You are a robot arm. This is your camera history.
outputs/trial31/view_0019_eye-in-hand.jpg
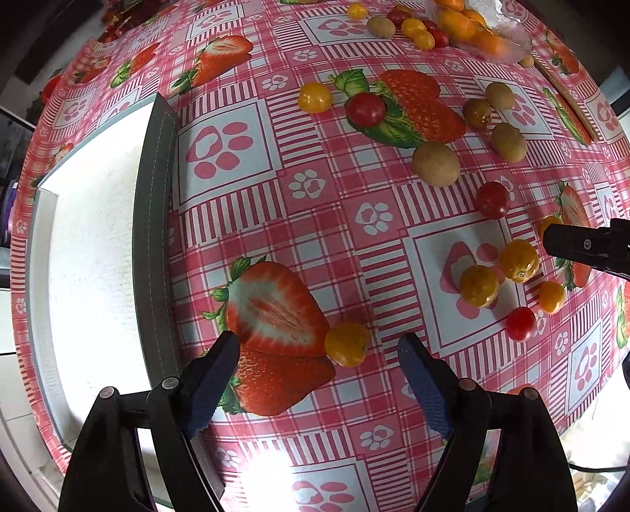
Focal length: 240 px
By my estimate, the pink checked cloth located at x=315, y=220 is 5.0 inches from the camera.
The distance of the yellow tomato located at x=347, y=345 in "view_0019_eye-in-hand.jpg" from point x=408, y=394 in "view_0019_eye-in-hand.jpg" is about 2.0 inches.
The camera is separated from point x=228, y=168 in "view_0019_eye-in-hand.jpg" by 5.2 inches.
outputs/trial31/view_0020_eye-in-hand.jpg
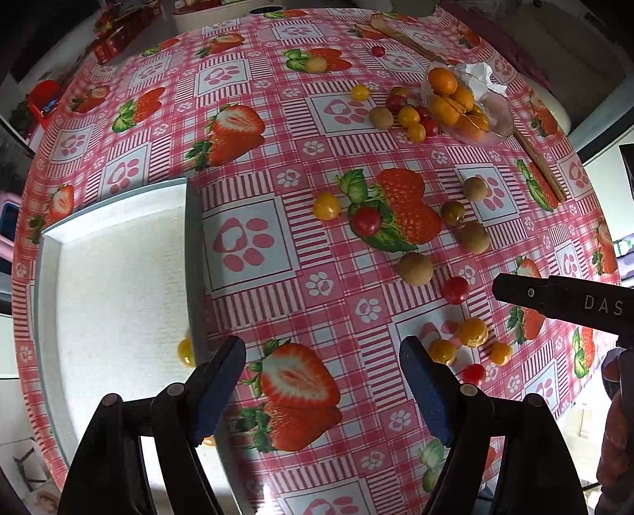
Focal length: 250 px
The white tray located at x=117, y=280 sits 6.7 inches from the camera.
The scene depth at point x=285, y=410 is 6.2 inches.
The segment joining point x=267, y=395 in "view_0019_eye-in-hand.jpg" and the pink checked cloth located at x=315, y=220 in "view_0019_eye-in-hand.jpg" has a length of 3.9 inches.
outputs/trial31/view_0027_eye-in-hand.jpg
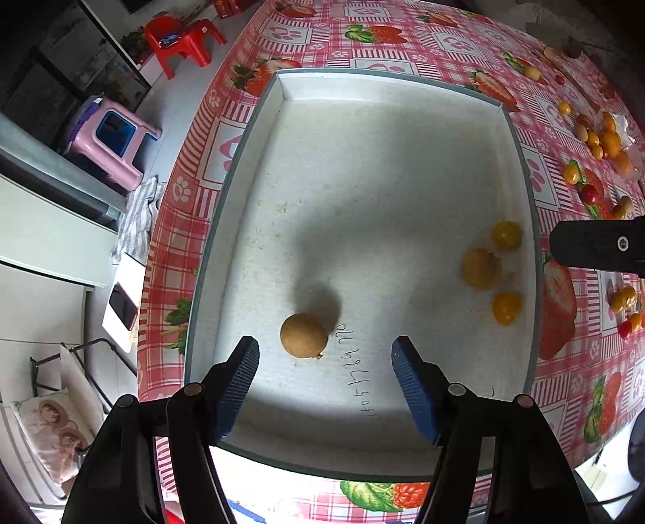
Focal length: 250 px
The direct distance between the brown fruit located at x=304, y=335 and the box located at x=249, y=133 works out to 5.7 inches.
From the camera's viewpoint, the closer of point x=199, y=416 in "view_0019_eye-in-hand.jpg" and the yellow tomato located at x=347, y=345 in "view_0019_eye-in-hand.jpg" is point x=199, y=416 in "view_0019_eye-in-hand.jpg".
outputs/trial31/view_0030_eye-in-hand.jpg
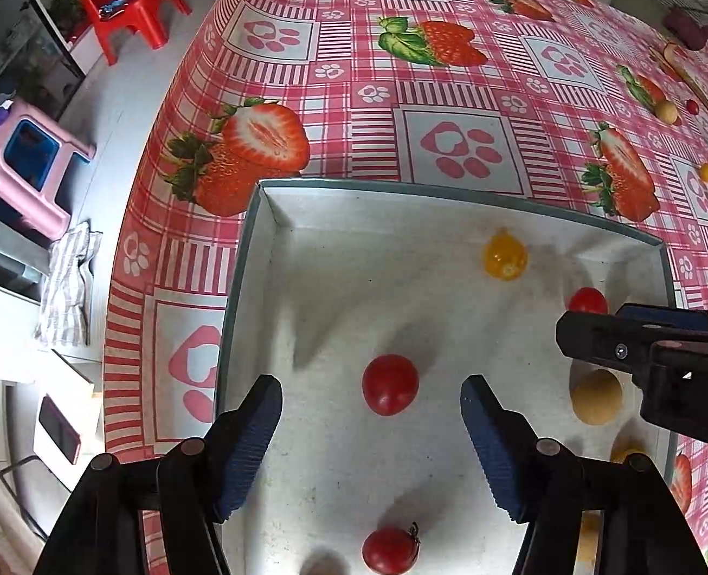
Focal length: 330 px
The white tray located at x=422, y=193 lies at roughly 5.2 inches from the camera.
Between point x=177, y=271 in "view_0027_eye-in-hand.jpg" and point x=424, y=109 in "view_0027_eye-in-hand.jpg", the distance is 9.7 inches.
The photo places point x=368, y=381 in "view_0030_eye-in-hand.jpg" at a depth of 5.1 inches.
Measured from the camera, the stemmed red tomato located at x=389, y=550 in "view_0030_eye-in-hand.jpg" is 3.9 inches away.
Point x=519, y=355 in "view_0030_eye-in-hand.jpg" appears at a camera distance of 5.5 inches.
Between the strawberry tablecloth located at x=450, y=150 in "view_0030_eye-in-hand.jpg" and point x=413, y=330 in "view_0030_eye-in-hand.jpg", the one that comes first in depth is point x=413, y=330 in "view_0030_eye-in-hand.jpg".
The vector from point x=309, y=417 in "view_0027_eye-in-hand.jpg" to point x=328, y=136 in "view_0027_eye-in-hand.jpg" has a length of 8.2 inches.
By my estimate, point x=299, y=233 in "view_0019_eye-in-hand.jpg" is 5.0 inches from the camera.
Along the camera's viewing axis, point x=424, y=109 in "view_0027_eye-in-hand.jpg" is 7.0 inches out.
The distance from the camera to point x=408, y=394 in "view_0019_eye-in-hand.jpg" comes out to 4.5 inches.
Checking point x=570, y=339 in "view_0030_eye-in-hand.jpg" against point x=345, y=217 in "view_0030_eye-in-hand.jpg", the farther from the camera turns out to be point x=345, y=217 in "view_0030_eye-in-hand.jpg".
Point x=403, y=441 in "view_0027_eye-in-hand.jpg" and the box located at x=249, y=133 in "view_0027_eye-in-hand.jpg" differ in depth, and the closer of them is point x=403, y=441 in "view_0027_eye-in-hand.jpg".
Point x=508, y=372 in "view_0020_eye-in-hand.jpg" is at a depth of 6.7 inches.
